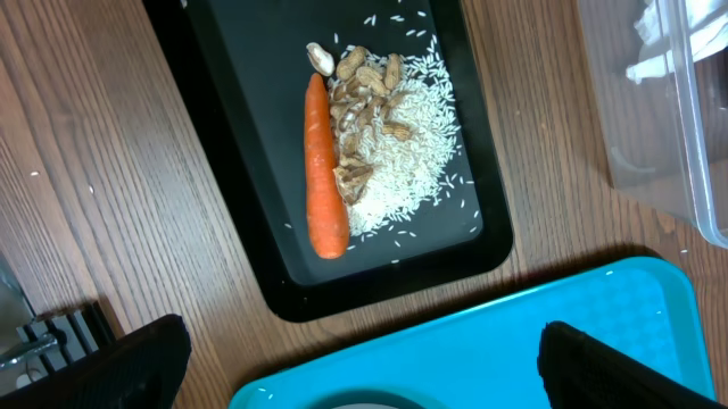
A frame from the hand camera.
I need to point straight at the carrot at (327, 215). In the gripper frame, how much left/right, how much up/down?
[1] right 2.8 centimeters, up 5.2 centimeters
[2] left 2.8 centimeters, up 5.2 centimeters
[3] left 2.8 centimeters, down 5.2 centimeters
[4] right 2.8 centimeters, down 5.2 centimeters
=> 3
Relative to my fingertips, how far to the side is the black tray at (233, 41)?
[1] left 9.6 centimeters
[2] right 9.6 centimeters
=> 1
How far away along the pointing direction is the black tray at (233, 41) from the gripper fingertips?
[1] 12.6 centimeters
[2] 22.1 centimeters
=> 2
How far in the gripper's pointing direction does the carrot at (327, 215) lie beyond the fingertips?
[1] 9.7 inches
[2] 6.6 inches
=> 2
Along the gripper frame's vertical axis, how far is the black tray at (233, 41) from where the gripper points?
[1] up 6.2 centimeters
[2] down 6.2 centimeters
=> 1
